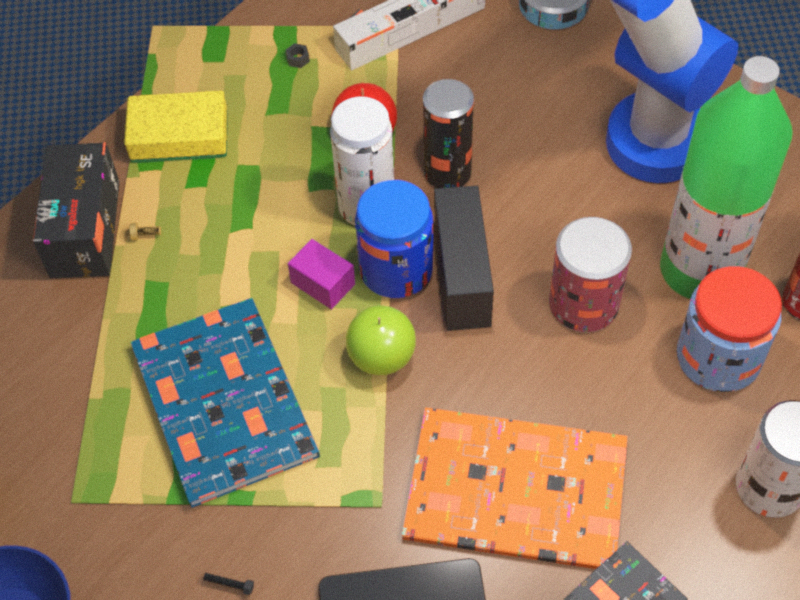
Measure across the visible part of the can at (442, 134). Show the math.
Actual span ≈ 5.1 cm
Edge pixels: (424, 134), (472, 134)
Apparent span = 472 - 424 = 48 px
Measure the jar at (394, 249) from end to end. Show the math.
Actual span ≈ 12.7 cm
Edge pixels: (394, 180), (394, 297)
Apparent span = 297 - 180 = 117 px
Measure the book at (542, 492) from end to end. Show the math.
Actual span ≈ 20.0 cm
Edge pixels: (413, 474), (620, 503)
Apparent span = √((620 - 413)² + (503 - 474)²) = 209 px
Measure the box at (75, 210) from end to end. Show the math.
Actual span ≈ 14.7 cm
Edge pixels: (69, 277), (83, 143)
Apparent span = √((83 - 69)² + (277 - 143)²) = 135 px
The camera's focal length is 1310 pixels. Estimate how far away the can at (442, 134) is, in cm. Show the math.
Depth = focal length · actual span / apparent span = 1310 · 5.1 / 48 = 139.2 cm
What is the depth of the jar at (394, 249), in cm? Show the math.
Depth = focal length · actual span / apparent span = 1310 · 12.7 / 117 = 142.2 cm
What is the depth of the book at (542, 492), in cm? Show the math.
Depth = focal length · actual span / apparent span = 1310 · 20.0 / 209 = 125.4 cm
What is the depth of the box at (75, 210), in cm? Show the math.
Depth = focal length · actual span / apparent span = 1310 · 14.7 / 135 = 142.6 cm
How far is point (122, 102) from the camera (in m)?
2.451
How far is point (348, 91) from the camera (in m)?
1.459
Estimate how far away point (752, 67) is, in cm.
114.0
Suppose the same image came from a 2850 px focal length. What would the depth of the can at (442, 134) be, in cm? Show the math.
Depth = focal length · actual span / apparent span = 2850 · 5.1 / 48 = 302.8 cm
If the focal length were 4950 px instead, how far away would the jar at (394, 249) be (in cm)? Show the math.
Depth = focal length · actual span / apparent span = 4950 · 12.7 / 117 = 537.3 cm
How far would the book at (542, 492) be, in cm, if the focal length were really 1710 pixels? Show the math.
Depth = focal length · actual span / apparent span = 1710 · 20.0 / 209 = 163.6 cm
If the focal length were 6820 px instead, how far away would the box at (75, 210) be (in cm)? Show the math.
Depth = focal length · actual span / apparent span = 6820 · 14.7 / 135 = 742.6 cm
